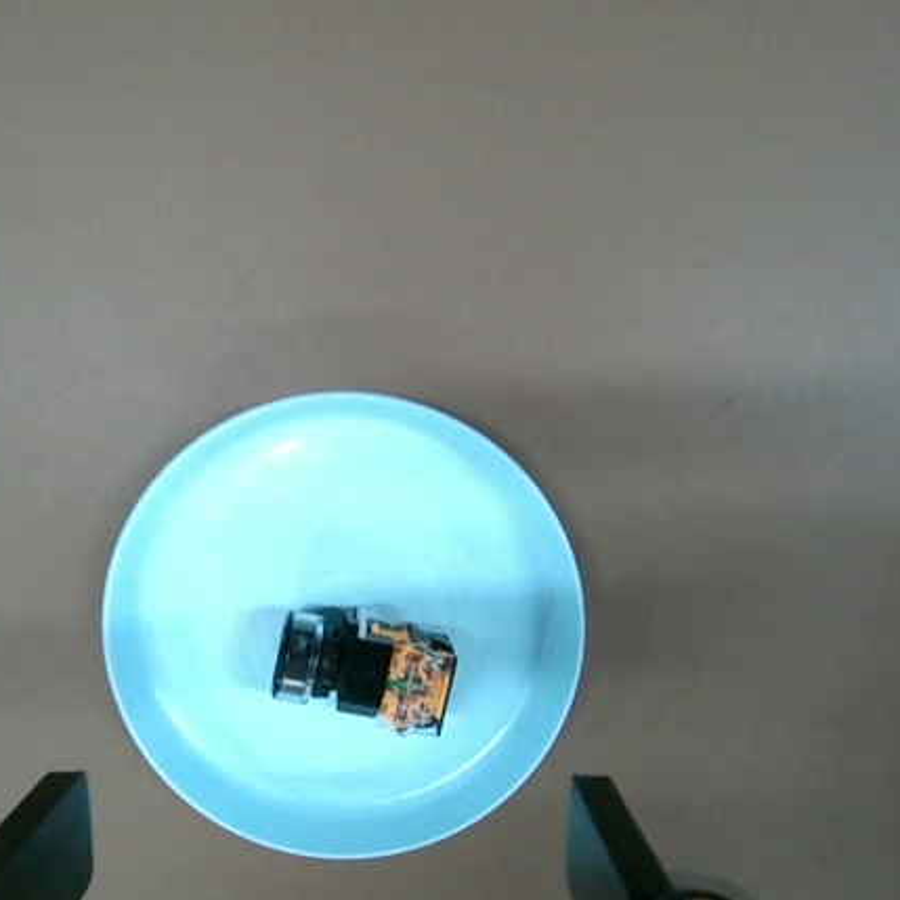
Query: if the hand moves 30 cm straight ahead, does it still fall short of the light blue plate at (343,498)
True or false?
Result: False
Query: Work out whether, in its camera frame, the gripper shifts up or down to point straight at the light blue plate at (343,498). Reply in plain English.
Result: Up, in the image.
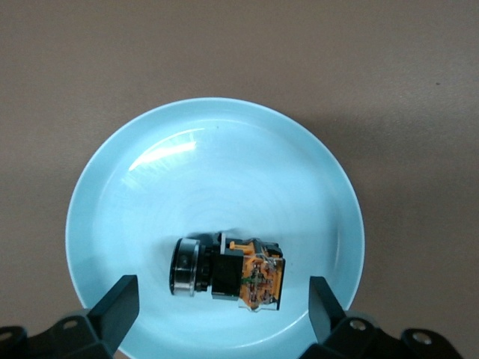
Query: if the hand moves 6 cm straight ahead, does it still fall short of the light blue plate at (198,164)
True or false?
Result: False
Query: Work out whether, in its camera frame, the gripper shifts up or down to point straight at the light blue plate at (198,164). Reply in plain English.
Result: Up, in the image.
